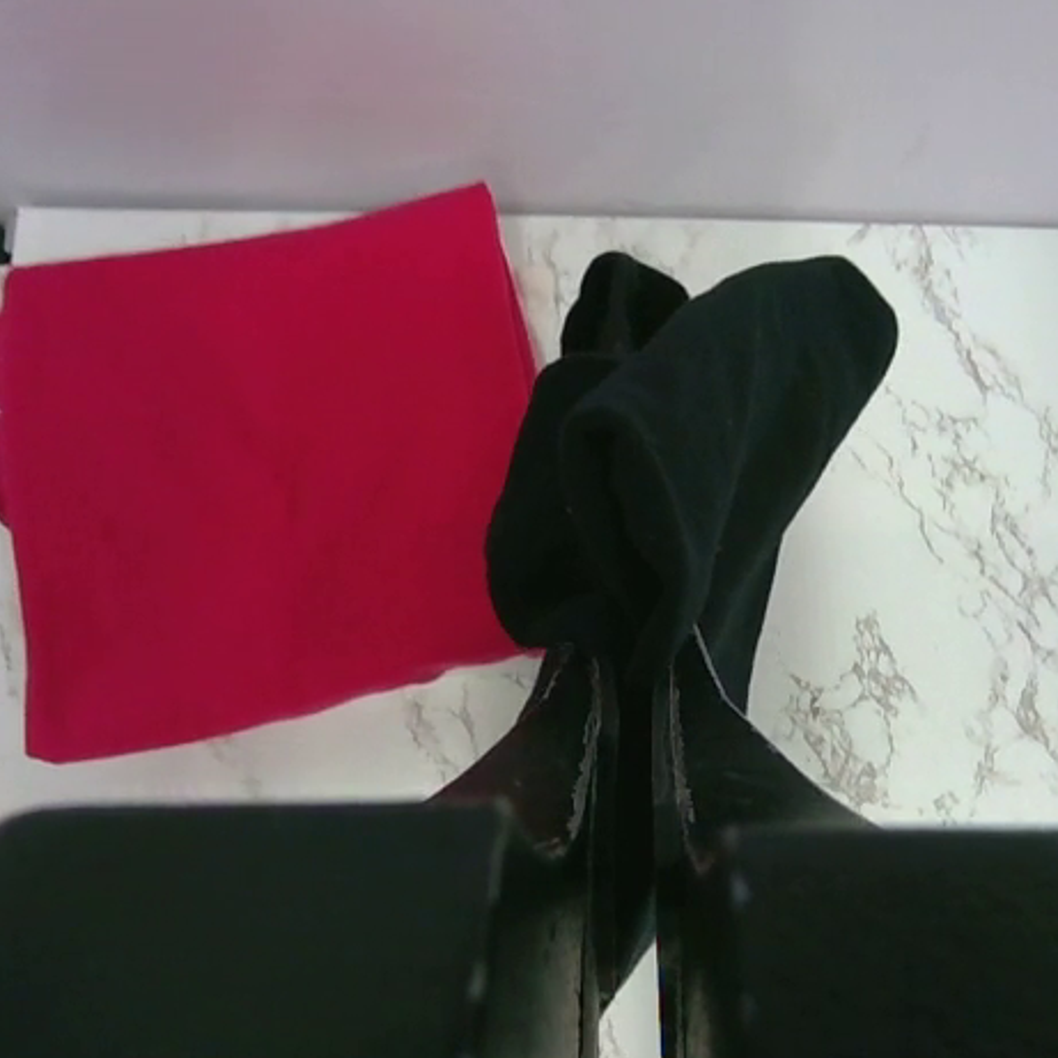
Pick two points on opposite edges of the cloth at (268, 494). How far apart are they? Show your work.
True size ≈ 21.8 cm
Opposite edges: (224, 245), (308, 712)
Size in pixels = √((308 - 224)² + (712 - 245)²) = 474 px
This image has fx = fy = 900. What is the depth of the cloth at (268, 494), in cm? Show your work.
Depth = focal length · true size / size in pixels = 900 · 21.8 / 474 = 41.4 cm
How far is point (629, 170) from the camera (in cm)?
45.0
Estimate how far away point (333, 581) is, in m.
0.38
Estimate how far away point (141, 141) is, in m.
0.42
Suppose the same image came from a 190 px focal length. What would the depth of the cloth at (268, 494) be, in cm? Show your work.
Depth = focal length · true size / size in pixels = 190 · 21.8 / 474 = 8.7 cm
